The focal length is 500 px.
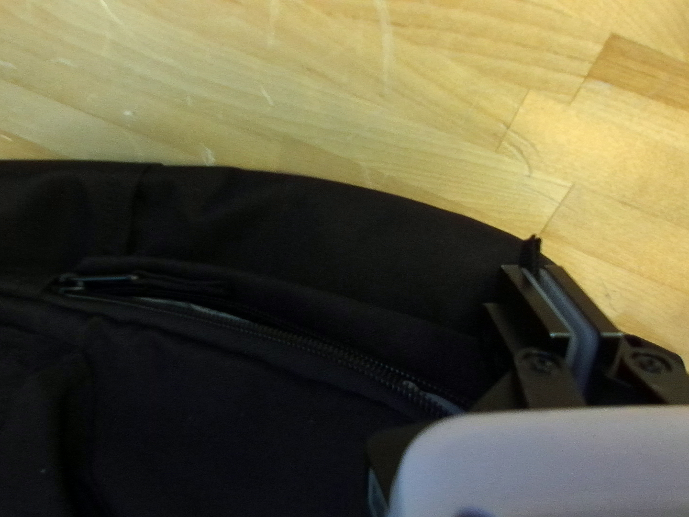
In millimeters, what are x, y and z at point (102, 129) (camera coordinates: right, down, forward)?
(-120, -64, 246)

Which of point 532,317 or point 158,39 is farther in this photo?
point 158,39

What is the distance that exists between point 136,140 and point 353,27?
0.391 feet

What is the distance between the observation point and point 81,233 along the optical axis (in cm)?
22.3

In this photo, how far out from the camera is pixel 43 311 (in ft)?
0.664

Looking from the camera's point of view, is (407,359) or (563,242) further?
(563,242)

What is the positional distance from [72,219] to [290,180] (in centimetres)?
10.1

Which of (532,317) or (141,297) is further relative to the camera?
(141,297)

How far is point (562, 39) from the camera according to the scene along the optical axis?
0.194 metres

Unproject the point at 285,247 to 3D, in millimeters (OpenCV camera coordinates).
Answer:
(-25, -5, 214)

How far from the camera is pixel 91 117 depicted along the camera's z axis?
24.3 centimetres

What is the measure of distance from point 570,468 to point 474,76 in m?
0.170

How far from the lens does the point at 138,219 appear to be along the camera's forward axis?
0.224m

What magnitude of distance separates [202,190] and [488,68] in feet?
0.428

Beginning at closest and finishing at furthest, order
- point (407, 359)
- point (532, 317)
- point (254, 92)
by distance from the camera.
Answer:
point (532, 317)
point (407, 359)
point (254, 92)

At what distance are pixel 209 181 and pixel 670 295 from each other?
221 mm

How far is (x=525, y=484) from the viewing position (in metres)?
0.070

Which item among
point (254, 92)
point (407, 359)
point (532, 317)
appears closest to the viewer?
point (532, 317)

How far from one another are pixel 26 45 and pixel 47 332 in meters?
0.135

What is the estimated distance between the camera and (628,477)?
0.230 ft

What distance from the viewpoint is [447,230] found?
206 mm

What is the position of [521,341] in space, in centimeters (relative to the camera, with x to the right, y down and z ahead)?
(4.6, 2.1, 13.2)

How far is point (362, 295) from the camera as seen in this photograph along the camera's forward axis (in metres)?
0.204
